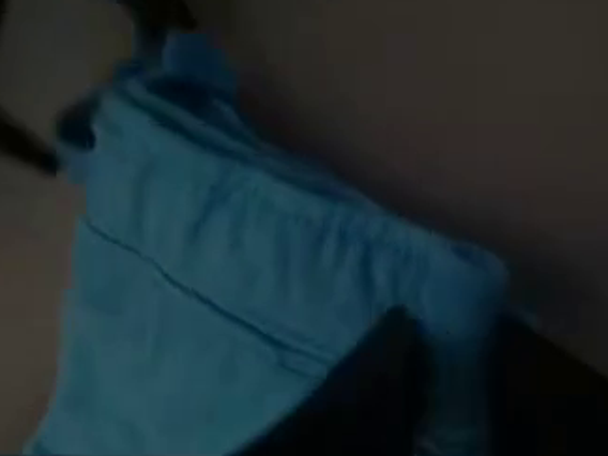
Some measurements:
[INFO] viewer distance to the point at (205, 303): 5.9 inches
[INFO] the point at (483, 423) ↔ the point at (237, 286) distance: 2.5 inches
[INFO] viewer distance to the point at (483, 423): 4.4 inches
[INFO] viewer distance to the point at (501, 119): 4.7 inches
